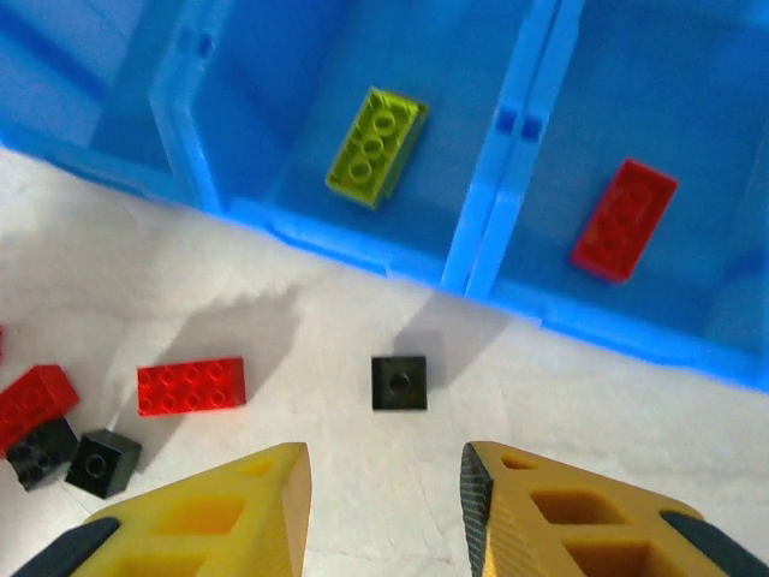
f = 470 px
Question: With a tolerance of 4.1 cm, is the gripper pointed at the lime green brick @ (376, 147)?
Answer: Yes

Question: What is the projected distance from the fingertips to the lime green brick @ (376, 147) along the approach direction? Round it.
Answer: 9 in

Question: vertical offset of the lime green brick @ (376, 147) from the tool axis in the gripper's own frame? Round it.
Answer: 1 in up

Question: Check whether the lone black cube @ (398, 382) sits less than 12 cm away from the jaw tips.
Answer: No

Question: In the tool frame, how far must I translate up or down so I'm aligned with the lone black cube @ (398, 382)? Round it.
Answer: 4 in down

